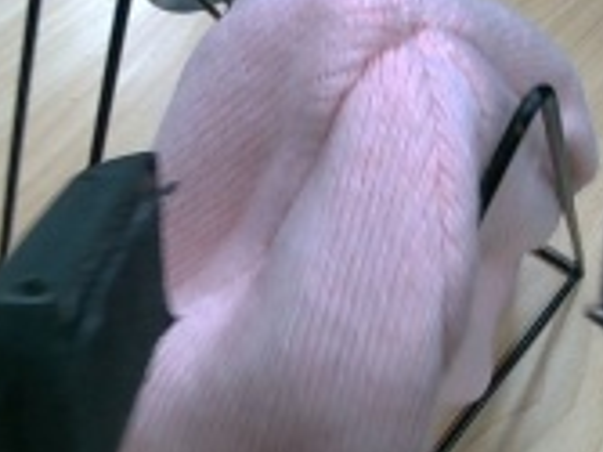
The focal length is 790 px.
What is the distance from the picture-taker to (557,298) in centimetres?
30.1

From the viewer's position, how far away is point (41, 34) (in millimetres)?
402

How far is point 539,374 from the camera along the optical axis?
0.287m

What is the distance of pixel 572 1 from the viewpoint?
1.311ft

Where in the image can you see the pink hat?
[333, 273]

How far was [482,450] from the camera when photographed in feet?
0.896

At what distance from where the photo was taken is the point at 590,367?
11.32 inches

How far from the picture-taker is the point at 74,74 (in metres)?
0.385

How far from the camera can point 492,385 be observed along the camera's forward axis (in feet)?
0.928
